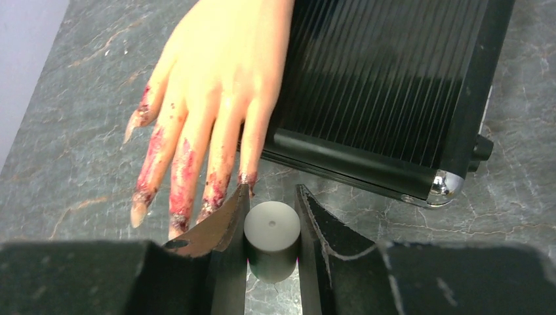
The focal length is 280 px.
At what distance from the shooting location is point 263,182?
25.7 cm

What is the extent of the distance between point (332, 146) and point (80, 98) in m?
0.436

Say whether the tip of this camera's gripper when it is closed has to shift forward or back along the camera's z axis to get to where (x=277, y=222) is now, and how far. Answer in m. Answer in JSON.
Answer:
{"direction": "back", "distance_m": 0.038}

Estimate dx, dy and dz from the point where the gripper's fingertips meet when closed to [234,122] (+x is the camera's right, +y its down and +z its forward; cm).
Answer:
(-2.3, -3.8, 1.8)

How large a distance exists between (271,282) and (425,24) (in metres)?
0.165

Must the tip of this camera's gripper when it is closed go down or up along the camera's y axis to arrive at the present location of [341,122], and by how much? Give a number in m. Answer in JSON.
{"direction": "up", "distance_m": 0.038}

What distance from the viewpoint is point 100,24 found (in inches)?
18.52

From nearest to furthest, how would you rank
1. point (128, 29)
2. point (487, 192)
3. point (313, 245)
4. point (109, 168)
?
1. point (313, 245)
2. point (487, 192)
3. point (109, 168)
4. point (128, 29)

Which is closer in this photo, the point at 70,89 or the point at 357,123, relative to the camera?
the point at 357,123

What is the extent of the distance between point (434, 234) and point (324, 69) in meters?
0.133

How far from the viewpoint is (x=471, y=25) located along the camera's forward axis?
0.155 meters

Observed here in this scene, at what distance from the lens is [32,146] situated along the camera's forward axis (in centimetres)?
45.4

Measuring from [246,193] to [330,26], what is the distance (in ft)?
0.425

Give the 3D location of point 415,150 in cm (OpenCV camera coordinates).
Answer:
(7.3, -0.4, 14.8)

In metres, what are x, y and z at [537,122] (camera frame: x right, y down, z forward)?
(0.171, -0.024, 0.185)

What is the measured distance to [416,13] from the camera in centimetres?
16.9

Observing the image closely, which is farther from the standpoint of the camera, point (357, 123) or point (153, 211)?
point (153, 211)

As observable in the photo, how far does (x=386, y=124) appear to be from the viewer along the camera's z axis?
157mm

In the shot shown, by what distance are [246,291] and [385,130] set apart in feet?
0.565

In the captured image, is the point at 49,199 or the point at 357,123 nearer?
the point at 357,123

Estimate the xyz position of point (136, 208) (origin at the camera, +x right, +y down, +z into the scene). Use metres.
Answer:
(-0.090, 0.032, 0.182)

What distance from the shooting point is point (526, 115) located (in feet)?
0.617

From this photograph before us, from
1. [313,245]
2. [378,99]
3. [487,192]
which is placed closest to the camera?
[313,245]

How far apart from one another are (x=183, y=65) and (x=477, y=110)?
16.7cm

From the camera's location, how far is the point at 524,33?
0.202 metres

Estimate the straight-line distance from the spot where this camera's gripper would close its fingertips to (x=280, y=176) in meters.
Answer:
0.103

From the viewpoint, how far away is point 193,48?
170 mm
